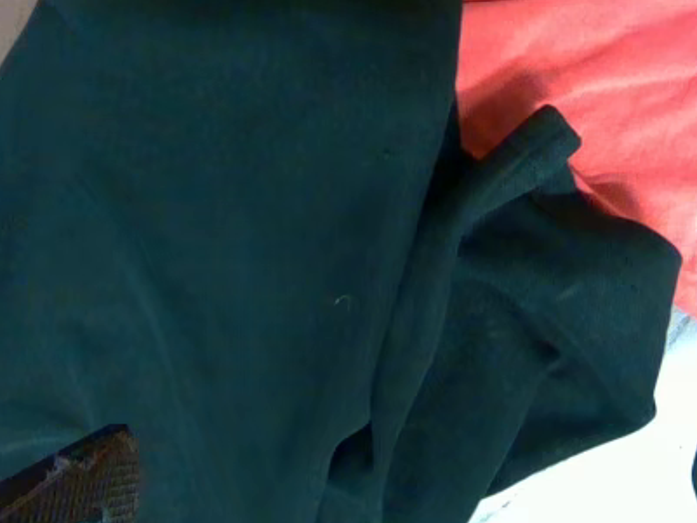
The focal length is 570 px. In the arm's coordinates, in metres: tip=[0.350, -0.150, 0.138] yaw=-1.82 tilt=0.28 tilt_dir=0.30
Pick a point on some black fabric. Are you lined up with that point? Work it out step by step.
Black fabric: pixel (438, 325)
Spot straight below the gripper: (464, 291)
Error right in the picture ≈ -0.010 m
Error up in the picture ≈ -0.014 m
Picture right, in the arm's axes = (cos(yaw), sin(yaw)) = (cos(-1.82), sin(-1.82)) = (-0.247, -0.969)
Picture up, in the arm's axes = (-sin(yaw), cos(yaw)) = (0.969, -0.247)
Move = error right · picture right + error up · picture up = -0.010 · (-0.247, -0.969) + (-0.014) · (0.969, -0.247) = (-0.011, 0.013) m
Goal = tip + move = (0.350, -0.150) + (-0.011, 0.013) = (0.339, -0.137) m
Length of the move = √((-0.011)² + 0.013²) = 0.017 m
Lined up (within 0.02 m)? 0.017 < 0.02, so yes
